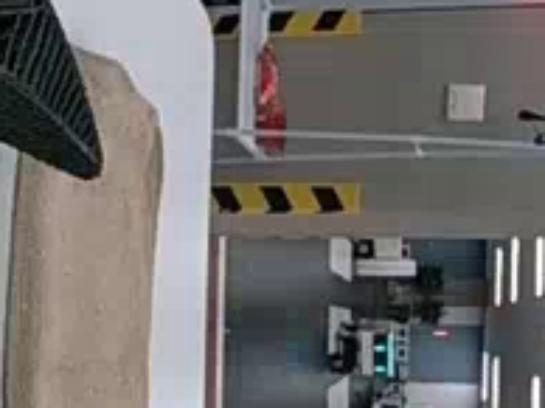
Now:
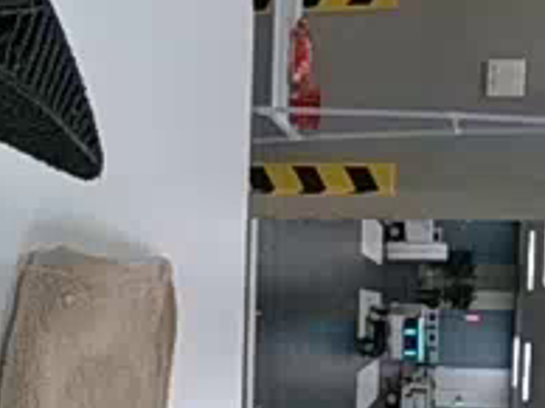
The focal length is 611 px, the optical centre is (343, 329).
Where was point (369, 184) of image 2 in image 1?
[335, 203]
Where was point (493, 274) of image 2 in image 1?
[461, 290]
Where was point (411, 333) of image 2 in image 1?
[381, 349]
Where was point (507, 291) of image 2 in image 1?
[475, 306]
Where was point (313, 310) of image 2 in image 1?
[282, 328]
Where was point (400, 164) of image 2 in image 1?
[365, 184]
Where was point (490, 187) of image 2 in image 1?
[453, 207]
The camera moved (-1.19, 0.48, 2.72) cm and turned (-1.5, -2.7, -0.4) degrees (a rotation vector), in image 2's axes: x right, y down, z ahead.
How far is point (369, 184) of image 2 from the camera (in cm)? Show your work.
Match in image 1: (335, 203)
Lens distortion: small
Corrected for the turn = (335, 203) rotated by (1.5, 2.7, 0.4) degrees = (365, 186)
Disparity in x = 365 - 369 = -4 px, too small to triangulate
Estimated depth ≈ 214.3 cm
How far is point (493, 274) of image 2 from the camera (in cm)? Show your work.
Match in image 1: (461, 290)
Lens distortion: small
Corrected for the turn = (461, 290) rotated by (1.5, 2.7, 0.4) degrees = (492, 274)
Disparity in x = 492 - 493 = -1 px, too small to triangulate
Estimated depth ≈ 1131.4 cm
